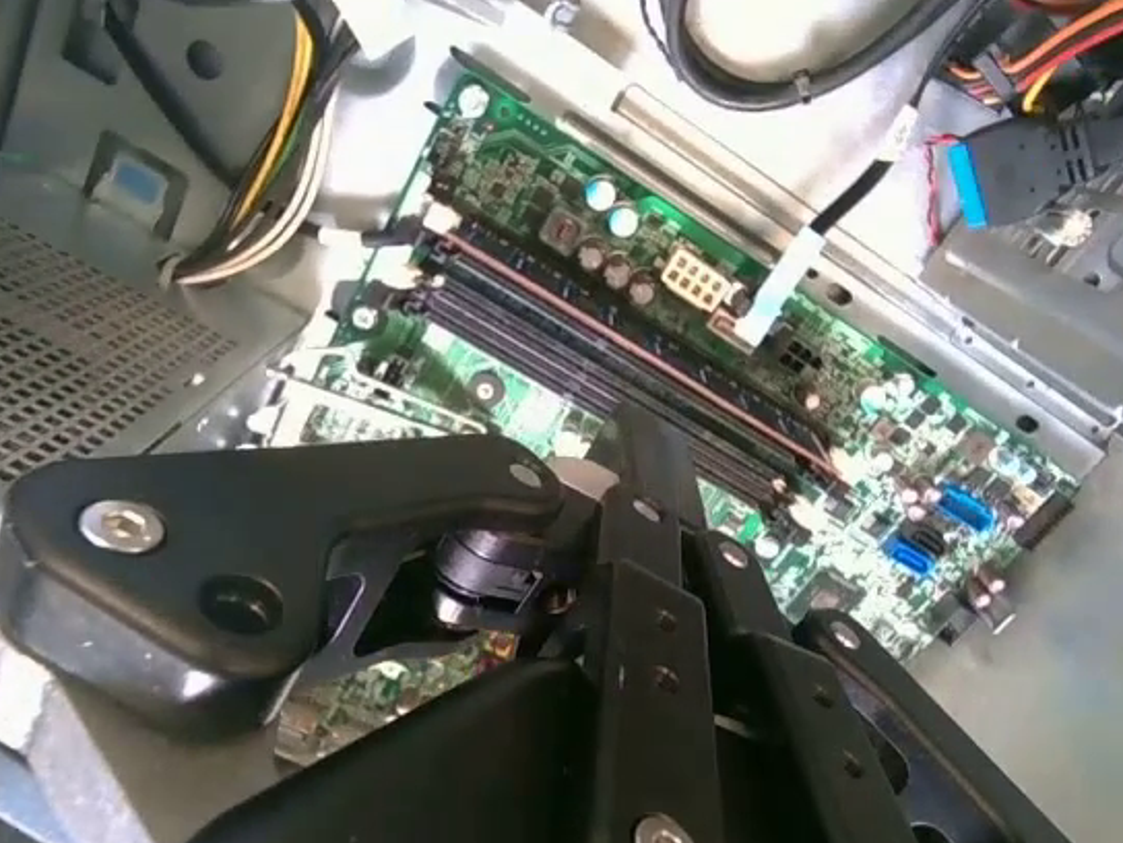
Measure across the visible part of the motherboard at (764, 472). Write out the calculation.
Actual span ≈ 24.5 cm
Endpoints: (374, 254), (1010, 610)
Span in the image = sqrt((1010 - 374)^2 + (610 - 254)^2) = 729 px
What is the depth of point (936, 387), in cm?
26.6
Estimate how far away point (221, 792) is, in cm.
6.3
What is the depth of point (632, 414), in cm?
15.5
